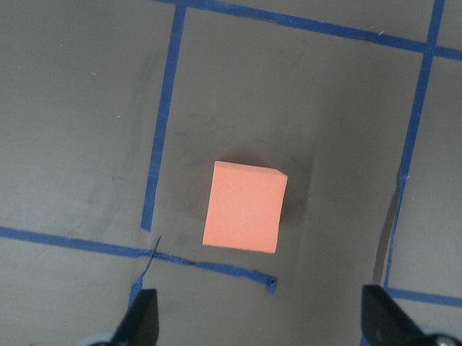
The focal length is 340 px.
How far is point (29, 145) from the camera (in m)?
0.312
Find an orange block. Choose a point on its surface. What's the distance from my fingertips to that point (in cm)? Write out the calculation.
Where the fingertips would meet: pixel (257, 294), depth ≈ 16.0 cm
Orange block: pixel (247, 192), depth ≈ 26.8 cm
Forward = object depth - fingertip depth = 26.8 - 16.0 = 10.8 cm
Right of the fingertips ≈ 0.1 cm
Down from the fingertips ≈ -4.3 cm
Total distance = sqrt(forward^2 + right^2 + down^2) = sqrt(10.8^2 + 0.1^2 + (-4.3)^2) = 11.6 cm
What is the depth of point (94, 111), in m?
0.310
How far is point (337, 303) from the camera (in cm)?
34.2
